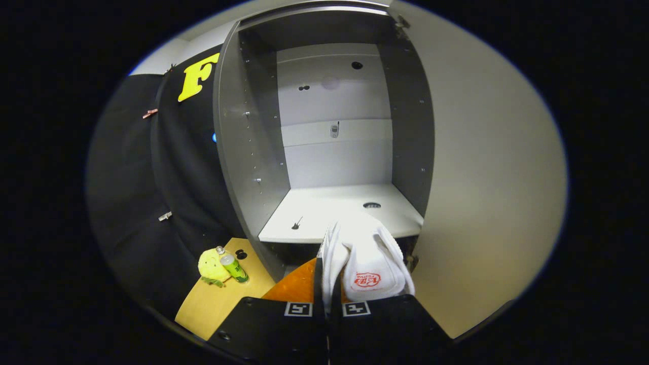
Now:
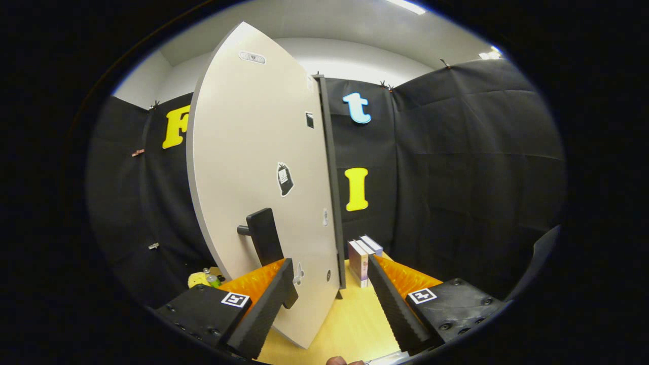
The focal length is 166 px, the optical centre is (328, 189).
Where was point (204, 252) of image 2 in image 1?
[225, 219]
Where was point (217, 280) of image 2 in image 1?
[234, 261]
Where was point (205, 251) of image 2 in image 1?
[227, 218]
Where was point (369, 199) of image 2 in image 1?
hidden
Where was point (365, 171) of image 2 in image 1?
hidden
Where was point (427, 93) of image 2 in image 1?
out of view
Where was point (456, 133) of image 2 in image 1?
out of view
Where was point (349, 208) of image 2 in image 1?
hidden
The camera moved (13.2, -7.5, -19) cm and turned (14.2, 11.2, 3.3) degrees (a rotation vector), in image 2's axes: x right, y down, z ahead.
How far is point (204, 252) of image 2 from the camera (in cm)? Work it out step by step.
Same point in image 1: (225, 219)
Lens distortion: too large to triangulate
Depth by eye ≈ 68.7 cm
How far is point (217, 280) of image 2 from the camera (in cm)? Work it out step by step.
Same point in image 1: (234, 261)
Lens distortion: too large to triangulate
Depth by eye ≈ 44.9 cm
